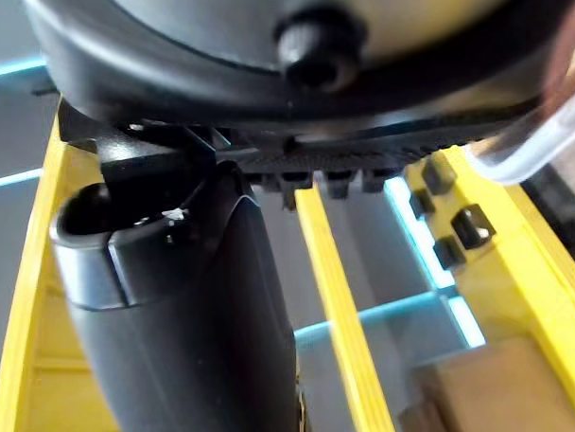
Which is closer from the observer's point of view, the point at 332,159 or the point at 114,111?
the point at 114,111

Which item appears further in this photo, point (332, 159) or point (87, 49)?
point (332, 159)

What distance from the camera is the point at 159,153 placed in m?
0.064

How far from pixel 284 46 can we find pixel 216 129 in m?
0.024

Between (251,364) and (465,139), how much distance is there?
2.91 inches

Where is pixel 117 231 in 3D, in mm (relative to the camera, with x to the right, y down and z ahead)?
(-30, 3, 50)

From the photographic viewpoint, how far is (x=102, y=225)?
0.063 meters

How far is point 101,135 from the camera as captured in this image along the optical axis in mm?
66

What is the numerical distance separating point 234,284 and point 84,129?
0.050 meters

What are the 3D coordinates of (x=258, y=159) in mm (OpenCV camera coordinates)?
(-8, -16, 82)

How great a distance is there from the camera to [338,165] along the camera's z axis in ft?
0.283

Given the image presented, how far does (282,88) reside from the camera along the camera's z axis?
5.3 centimetres

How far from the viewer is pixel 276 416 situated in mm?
71

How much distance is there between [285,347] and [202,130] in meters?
0.058

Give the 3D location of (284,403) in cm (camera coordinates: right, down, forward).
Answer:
(-0.1, 4.8, 7.3)

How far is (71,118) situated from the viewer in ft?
0.220

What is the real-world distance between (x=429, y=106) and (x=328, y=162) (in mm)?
33

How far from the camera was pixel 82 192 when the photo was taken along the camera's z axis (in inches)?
2.62

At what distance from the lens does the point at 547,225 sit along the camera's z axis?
630mm

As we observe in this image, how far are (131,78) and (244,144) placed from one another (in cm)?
2.8

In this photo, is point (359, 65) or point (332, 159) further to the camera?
point (332, 159)
